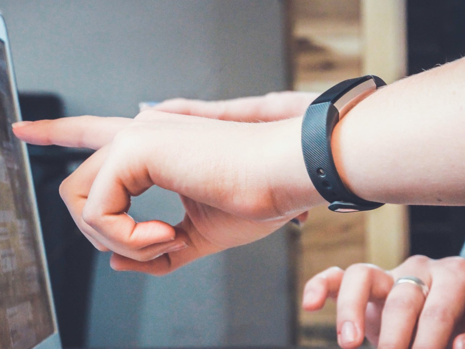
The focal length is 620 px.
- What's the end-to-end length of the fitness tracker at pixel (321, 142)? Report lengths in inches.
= 2.7
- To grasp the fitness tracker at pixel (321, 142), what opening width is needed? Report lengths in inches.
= 0.6
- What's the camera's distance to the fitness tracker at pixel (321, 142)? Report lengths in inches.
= 13.4
